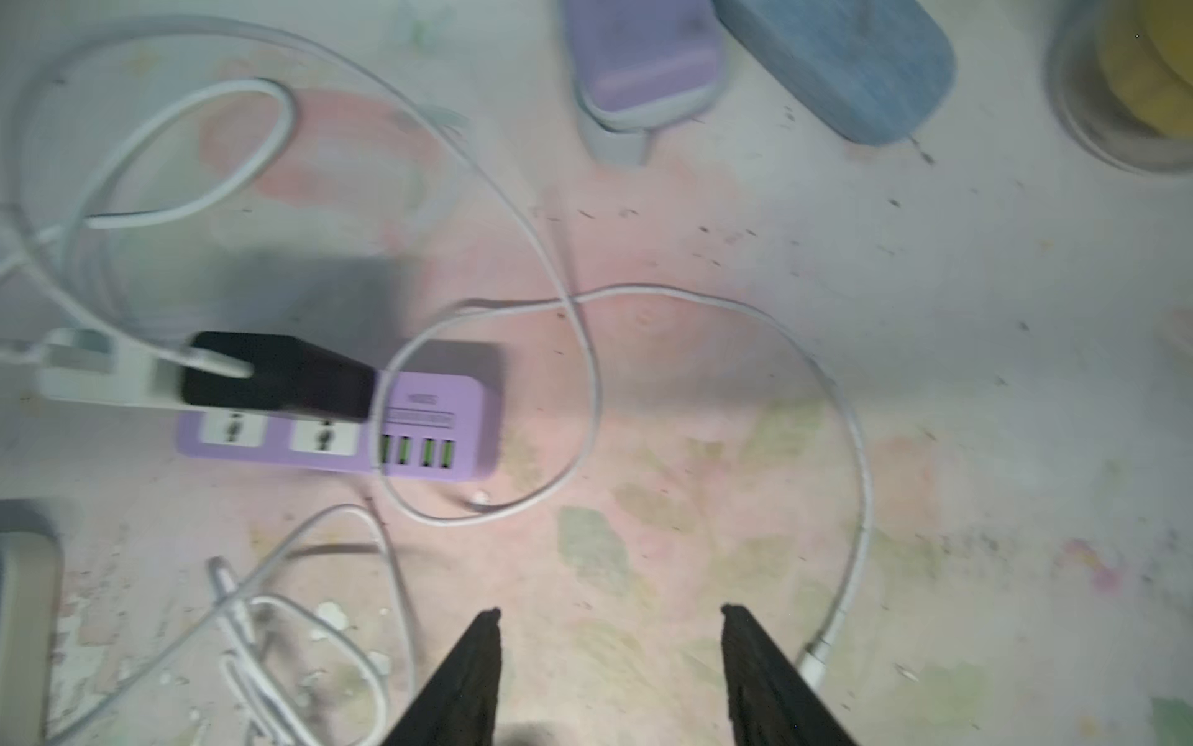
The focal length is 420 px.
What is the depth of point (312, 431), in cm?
21.1
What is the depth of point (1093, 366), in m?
0.219
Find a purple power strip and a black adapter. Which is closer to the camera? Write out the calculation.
Purple power strip: pixel (441, 410), depth ≈ 21.0 cm
Black adapter: pixel (308, 382), depth ≈ 16.8 cm
Compare the depths: 16.8 < 21.0
Answer: black adapter
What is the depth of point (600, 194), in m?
0.253
